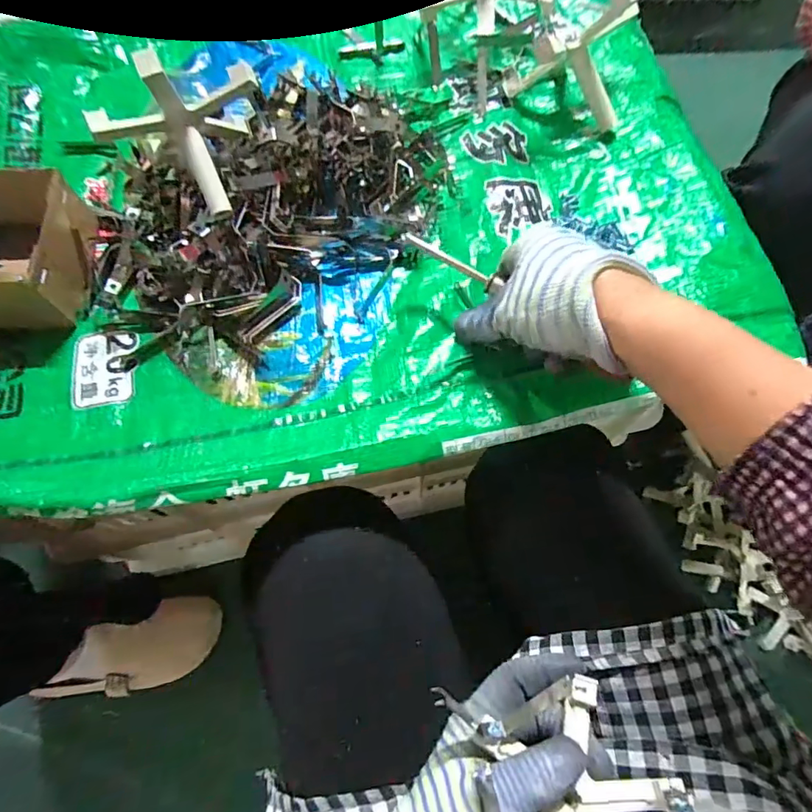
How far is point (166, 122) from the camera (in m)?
0.293
